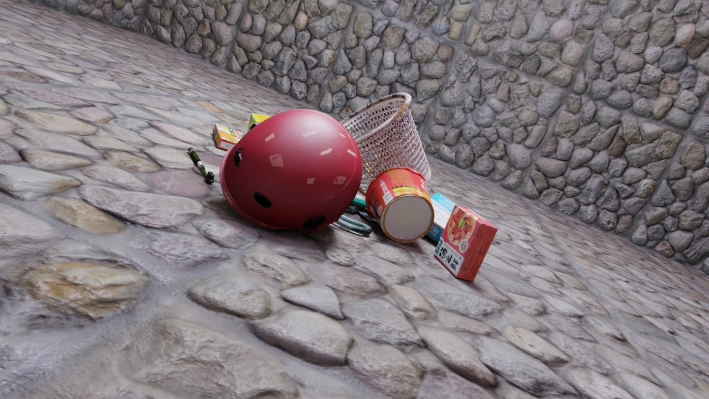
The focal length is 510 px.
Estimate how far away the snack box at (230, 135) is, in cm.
124.5
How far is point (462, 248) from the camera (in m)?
0.96
